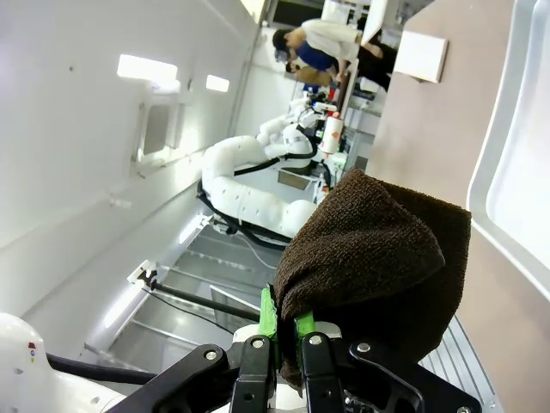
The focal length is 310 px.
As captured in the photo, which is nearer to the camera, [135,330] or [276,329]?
[276,329]

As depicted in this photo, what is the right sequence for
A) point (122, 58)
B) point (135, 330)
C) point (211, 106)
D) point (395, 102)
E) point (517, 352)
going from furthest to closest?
1. point (211, 106)
2. point (135, 330)
3. point (122, 58)
4. point (395, 102)
5. point (517, 352)

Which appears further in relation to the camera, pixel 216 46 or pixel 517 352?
pixel 216 46

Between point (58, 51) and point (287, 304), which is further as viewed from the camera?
point (58, 51)

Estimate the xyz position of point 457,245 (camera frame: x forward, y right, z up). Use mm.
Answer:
(134, 88, -16)

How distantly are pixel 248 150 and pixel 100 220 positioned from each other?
2.000 meters

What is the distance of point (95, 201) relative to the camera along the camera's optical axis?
7.662ft

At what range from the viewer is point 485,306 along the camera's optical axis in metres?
0.304

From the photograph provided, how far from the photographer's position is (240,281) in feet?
14.680

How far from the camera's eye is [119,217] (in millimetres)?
2760

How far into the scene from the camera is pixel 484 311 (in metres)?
0.302

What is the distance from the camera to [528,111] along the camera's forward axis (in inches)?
11.03

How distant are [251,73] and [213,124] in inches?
55.44

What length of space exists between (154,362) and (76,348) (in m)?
0.828

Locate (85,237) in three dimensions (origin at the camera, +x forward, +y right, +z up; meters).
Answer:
(2.295, -1.587, -0.212)

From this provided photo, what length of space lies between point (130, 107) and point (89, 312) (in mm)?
1938

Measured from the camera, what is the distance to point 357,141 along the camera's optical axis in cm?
234.1

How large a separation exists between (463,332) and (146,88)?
9.597 ft

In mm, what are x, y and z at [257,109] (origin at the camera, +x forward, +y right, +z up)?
(5386, -317, 1825)

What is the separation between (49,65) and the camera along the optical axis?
4.530 ft

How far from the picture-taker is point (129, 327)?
308.8 centimetres

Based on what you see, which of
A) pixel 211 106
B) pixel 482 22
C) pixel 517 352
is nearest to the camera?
pixel 517 352

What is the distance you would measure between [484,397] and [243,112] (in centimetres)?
559.9
